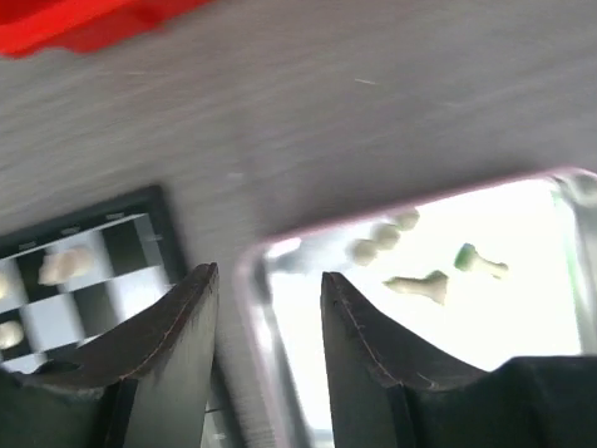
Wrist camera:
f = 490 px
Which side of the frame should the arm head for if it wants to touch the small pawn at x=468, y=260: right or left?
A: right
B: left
A: right
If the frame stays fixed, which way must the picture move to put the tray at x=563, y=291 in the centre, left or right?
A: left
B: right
A: left
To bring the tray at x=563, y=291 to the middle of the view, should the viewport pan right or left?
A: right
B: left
A: right
